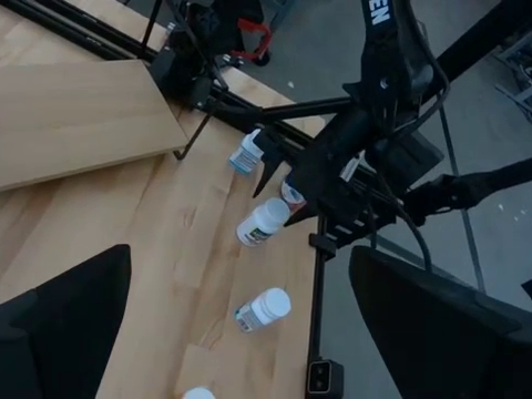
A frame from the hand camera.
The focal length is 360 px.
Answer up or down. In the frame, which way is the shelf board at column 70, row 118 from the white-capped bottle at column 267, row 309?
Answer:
Up.
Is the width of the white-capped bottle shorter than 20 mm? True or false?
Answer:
False.
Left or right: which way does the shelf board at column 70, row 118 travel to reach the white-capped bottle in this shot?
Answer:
Right.
